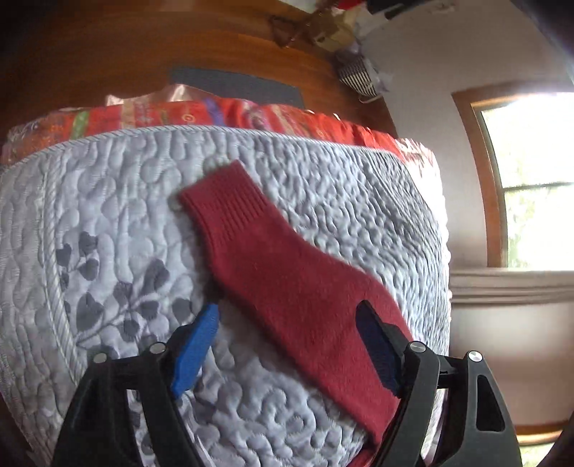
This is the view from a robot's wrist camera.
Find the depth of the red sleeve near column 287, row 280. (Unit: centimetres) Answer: 21.2 cm
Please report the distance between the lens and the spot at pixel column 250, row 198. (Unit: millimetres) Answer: 223 mm
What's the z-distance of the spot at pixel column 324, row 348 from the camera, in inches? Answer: 7.3 in
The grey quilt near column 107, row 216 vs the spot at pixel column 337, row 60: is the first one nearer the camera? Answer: yes
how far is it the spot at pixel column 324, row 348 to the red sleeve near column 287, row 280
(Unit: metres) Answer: 0.075 m
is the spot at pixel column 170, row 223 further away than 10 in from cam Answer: no
